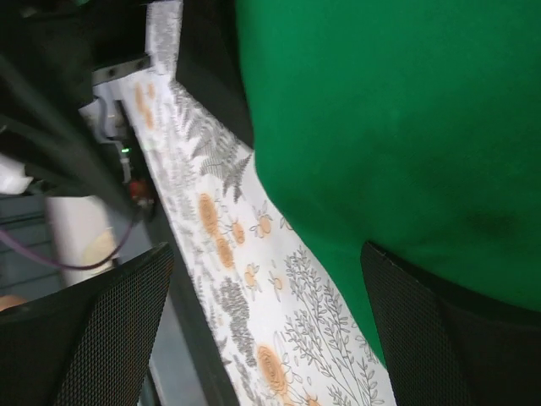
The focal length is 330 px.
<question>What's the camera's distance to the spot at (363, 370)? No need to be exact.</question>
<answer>It's about 0.18 m away.</answer>
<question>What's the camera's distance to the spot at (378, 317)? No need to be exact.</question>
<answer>It's about 0.13 m away.</answer>
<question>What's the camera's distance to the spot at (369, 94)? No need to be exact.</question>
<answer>It's about 0.12 m away.</answer>
